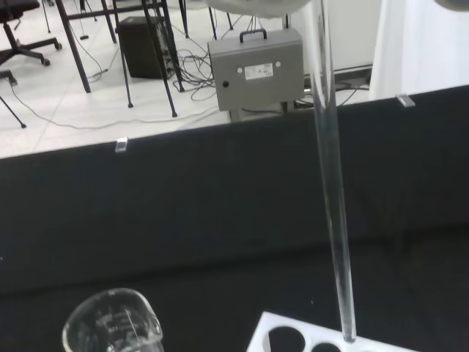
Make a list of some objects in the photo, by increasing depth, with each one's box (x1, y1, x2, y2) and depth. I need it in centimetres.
- glass beaker: [62, 288, 163, 352], 38.6 cm
- white curtain: [369, 0, 469, 100], 136.1 cm
- gray metal control box: [208, 29, 304, 111], 216.8 cm
- black computer tower: [117, 16, 174, 79], 283.2 cm

